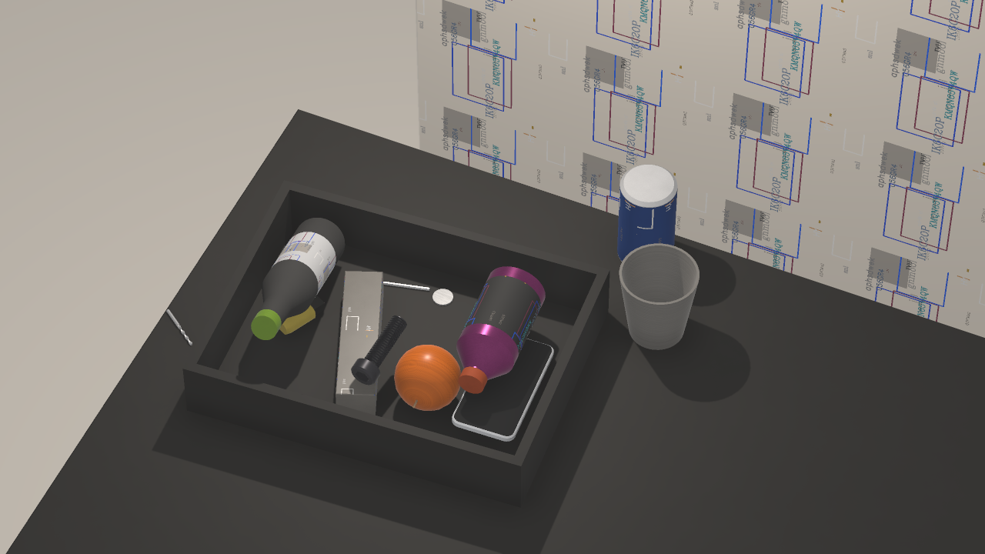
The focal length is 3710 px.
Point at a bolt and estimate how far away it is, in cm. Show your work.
Position in the image: (378, 352)
Opposite edges: (359, 381), (401, 317)
Span in pixels = sqrt((401 - 359)**2 + (381 - 317)**2) = 77 px
True span ~ 8.7 cm
Distance = focal length * true span / span in pixels = 3710 * 8.7 / 77 = 419.2 cm
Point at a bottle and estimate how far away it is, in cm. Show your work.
Position in the image: (298, 275)
Opposite edges: (272, 265), (316, 294)
Span in pixels = sqrt((316 - 272)**2 + (294 - 265)**2) = 53 px
True span ~ 5.9 cm
Distance = focal length * true span / span in pixels = 3710 * 5.9 / 53 = 413.0 cm
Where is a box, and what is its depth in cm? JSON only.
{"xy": [358, 337], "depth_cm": 420.0}
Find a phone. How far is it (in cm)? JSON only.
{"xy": [505, 395], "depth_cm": 416.5}
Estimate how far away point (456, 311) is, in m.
4.28
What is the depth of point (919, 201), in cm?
468.6
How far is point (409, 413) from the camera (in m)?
4.18
